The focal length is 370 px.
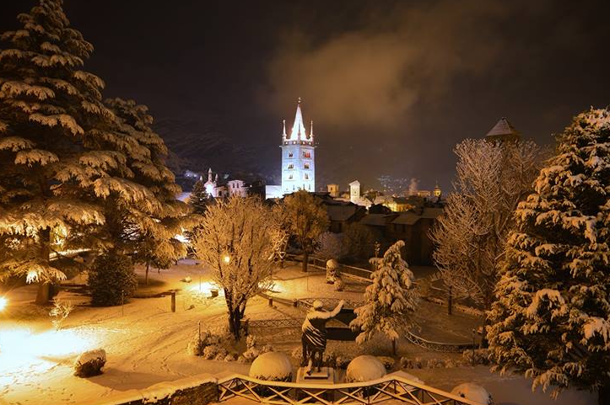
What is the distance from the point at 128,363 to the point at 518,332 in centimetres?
1391

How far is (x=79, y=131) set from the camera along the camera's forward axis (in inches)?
743

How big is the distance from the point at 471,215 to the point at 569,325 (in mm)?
9661

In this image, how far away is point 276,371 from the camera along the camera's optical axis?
1123cm

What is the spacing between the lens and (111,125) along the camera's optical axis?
22450 millimetres

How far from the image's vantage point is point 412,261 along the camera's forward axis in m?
44.9

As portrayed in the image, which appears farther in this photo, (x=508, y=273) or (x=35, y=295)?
(x=35, y=295)

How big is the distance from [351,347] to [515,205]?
35.8 ft

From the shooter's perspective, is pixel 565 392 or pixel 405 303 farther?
pixel 405 303

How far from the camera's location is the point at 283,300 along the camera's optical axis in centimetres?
2474

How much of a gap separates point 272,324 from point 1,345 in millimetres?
11725

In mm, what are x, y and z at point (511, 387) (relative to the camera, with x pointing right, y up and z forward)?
(7844, -7029, 13939)

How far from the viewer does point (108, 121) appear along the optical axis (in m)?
20.8

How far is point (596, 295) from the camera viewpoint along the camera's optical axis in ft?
31.8

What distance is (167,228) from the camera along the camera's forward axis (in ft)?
82.3

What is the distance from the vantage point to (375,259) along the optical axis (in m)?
19.2

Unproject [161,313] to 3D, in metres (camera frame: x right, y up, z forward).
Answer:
(-7.99, -6.24, 21.03)

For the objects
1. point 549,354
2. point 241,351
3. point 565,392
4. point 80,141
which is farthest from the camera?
point 80,141

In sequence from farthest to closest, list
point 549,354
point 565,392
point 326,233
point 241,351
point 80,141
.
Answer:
point 326,233 → point 80,141 → point 241,351 → point 565,392 → point 549,354

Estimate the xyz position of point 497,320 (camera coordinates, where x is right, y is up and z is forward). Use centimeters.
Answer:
(646, -396, 1230)

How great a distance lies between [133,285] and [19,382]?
10755 millimetres

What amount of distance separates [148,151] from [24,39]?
828 cm
